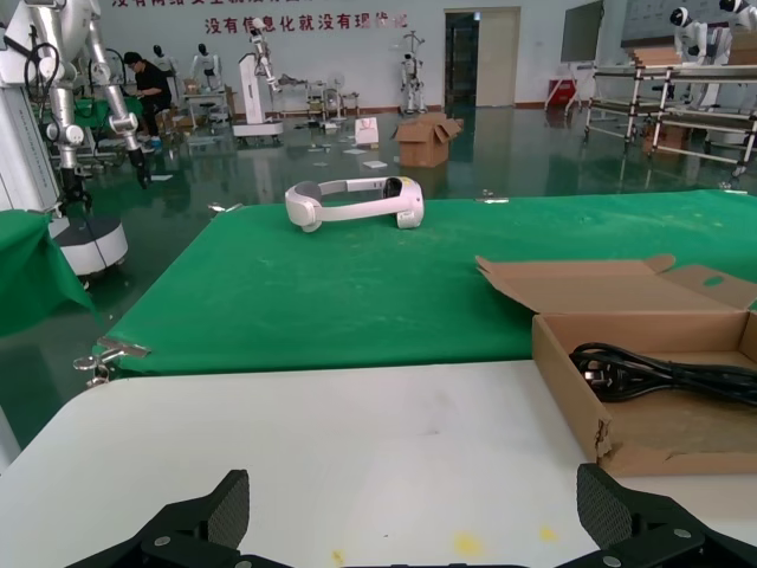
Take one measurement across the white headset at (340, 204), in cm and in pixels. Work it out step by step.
Physical size ≈ 25.5 cm
Edge pixels: (287, 206), (422, 201)
Size in pixels = √((422 - 287)² + (206 - 201)²) = 135 px
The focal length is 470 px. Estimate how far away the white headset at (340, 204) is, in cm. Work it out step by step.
Depth = focal length · physical size / size in pixels = 470 · 25.5 / 135 = 88.8 cm
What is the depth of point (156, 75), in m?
5.541
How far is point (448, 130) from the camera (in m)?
4.322
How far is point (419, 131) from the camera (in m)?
4.179
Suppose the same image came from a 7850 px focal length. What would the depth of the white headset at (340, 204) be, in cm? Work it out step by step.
Depth = focal length · physical size / size in pixels = 7850 · 25.5 / 135 = 1482.8 cm
